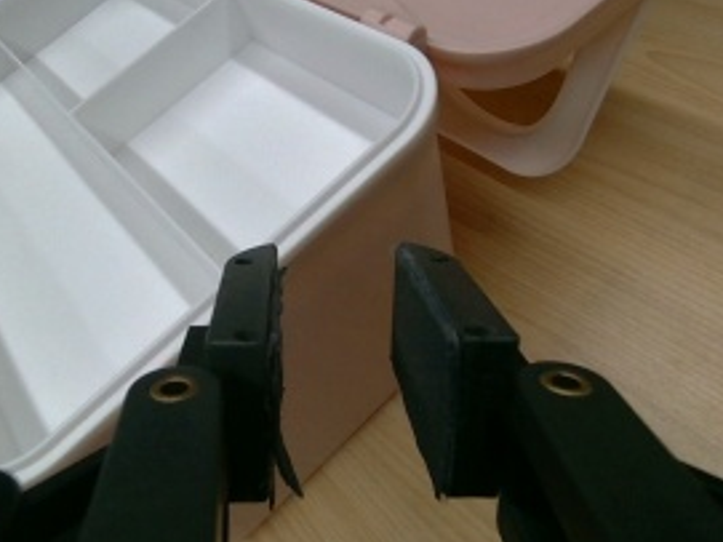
1. How do point 372,214 and point 446,81 compare, which is closer to the camera?
Options: point 372,214 | point 446,81
point 372,214
2. how far away is point 57,9 from point 446,81
Options: 13 inches | 4 inches | 8 inches | 23 inches
8 inches
3. Range to point 436,220?
Options: 12 inches | 7 inches
7 inches
4. Pick the farther one: point 654,385 or point 633,529.
Options: point 633,529 | point 654,385
point 654,385
5. Please report the distance between the lens and point 236,332.
Options: 6 inches | 3 inches
3 inches
6. i need the depth for point 57,9
Options: 38 inches | 19 inches | 10 inches | 74 inches
10 inches
